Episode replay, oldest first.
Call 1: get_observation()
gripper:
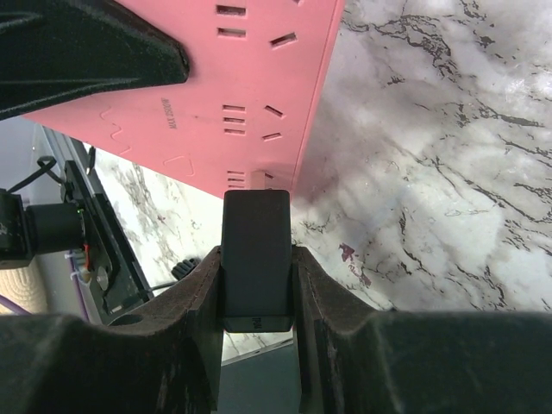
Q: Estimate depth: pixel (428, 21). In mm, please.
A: Around 139 millimetres.
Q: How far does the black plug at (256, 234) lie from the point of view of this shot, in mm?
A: It's about 124 millimetres away.
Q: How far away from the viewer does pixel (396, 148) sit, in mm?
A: 153 millimetres from the camera.
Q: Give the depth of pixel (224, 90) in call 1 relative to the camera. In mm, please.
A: 109 millimetres, roughly.
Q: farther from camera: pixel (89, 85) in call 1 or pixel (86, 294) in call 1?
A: That's pixel (86, 294) in call 1.
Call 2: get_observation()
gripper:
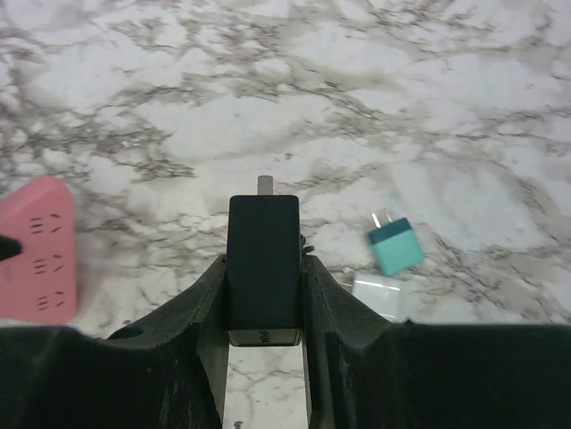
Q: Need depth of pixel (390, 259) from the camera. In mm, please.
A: 333 millimetres, roughly.
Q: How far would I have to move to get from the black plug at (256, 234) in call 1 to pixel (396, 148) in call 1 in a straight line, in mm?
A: approx 77 millimetres
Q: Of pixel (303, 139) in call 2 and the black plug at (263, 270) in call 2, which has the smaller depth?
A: That would be the black plug at (263, 270) in call 2.
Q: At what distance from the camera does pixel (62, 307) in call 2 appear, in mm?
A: 351 millimetres.
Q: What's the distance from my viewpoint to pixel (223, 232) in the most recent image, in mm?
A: 378 millimetres, roughly.
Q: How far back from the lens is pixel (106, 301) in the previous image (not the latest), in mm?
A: 430 millimetres from the camera.
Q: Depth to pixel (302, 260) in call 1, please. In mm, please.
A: It's about 121 millimetres away.
